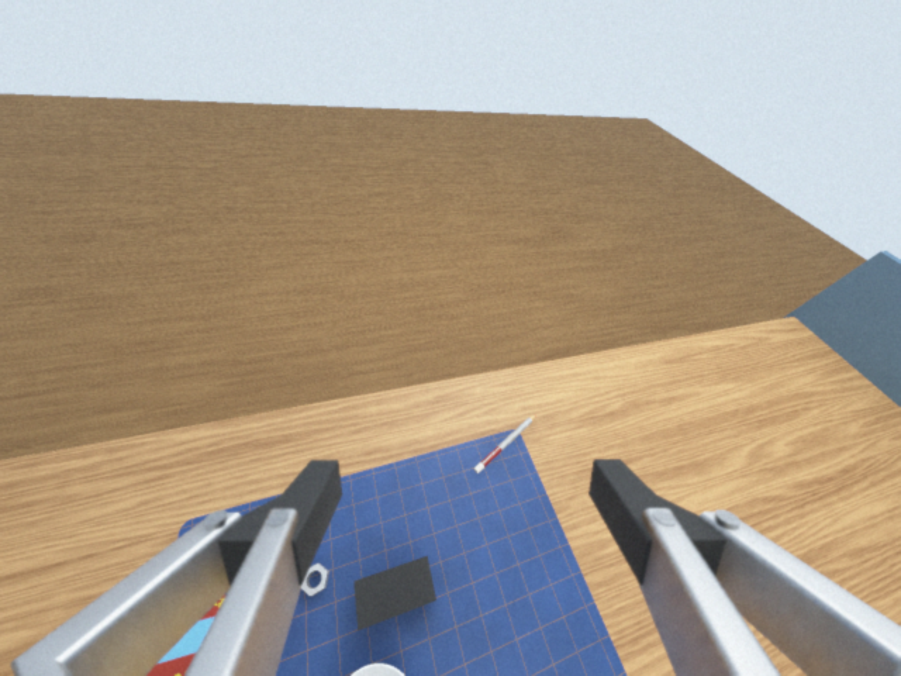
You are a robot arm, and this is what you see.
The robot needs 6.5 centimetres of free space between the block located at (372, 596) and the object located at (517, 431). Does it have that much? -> yes
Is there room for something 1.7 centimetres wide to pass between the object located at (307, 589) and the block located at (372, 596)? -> yes
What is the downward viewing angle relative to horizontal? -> roughly 52 degrees
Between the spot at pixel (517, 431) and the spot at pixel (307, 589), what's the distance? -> roughly 33.0 centimetres
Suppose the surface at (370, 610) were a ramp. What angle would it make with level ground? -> roughly 0 degrees
